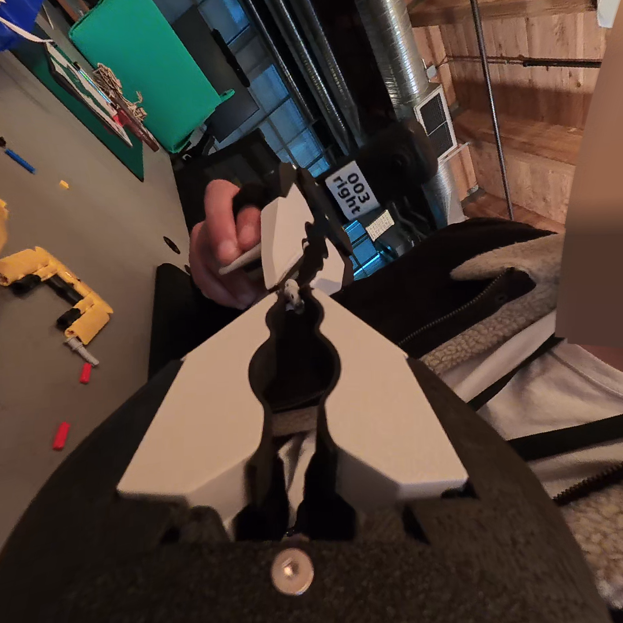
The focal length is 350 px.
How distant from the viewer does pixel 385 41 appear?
3.360 meters

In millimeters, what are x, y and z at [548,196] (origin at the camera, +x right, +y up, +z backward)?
(2437, 1168, -3782)

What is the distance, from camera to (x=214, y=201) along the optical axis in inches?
8.60

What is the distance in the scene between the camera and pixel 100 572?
5.0 centimetres

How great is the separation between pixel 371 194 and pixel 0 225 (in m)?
0.232

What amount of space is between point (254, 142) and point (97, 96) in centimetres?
65.5

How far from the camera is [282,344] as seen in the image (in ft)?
1.288

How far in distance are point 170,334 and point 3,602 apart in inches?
11.46

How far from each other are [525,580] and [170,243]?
588 millimetres

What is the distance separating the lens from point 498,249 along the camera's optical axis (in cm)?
35.0

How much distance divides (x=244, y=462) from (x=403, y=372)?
0.046m

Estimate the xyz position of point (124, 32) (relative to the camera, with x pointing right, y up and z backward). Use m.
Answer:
(-0.550, 0.815, -1.056)

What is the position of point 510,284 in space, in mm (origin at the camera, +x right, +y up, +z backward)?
(166, 21, -302)

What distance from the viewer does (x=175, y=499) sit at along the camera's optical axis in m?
0.061

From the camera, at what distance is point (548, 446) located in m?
0.240

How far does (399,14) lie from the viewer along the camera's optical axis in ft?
10.440

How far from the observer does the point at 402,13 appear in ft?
10.501
